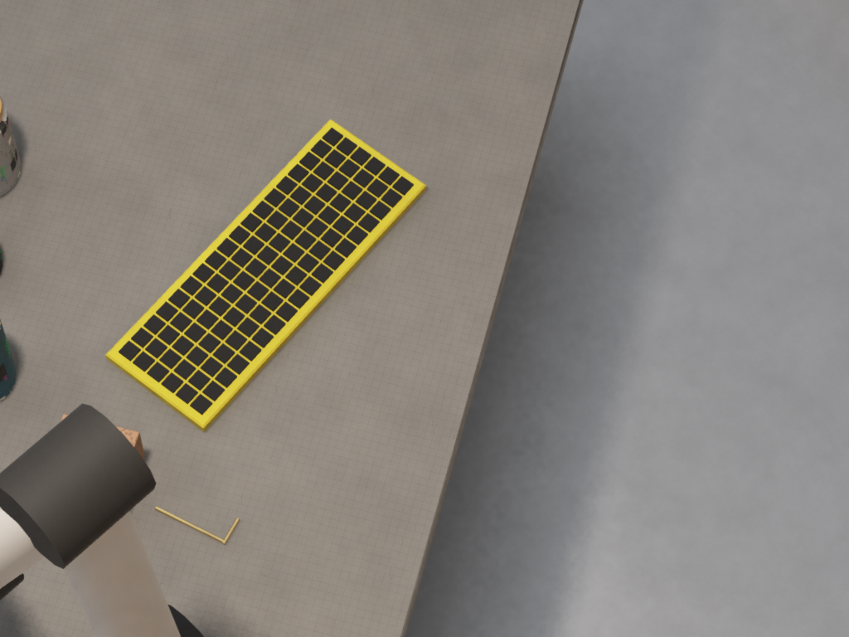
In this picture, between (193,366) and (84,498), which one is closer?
(84,498)

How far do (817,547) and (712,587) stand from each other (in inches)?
5.70

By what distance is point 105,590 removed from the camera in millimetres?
1911

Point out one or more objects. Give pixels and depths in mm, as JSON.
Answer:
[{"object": "hex key", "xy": [200, 529], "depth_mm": 2323}]

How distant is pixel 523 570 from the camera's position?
116.84 inches

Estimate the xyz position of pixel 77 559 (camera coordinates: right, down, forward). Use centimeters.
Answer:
(-27.2, 18.9, 186.5)

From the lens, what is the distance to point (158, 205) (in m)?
2.492

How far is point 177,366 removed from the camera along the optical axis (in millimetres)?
2392

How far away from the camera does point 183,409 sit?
2.370m

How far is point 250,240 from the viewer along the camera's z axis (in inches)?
96.66

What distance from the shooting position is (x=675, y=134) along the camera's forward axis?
3260mm

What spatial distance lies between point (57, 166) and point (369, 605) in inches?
23.31

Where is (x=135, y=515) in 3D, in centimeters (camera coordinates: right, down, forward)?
(-28.3, 19.3, 233.3)

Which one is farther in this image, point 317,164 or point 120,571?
point 317,164

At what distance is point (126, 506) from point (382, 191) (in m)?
0.741

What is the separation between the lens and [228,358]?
94.22 inches

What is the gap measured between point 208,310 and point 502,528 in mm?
711
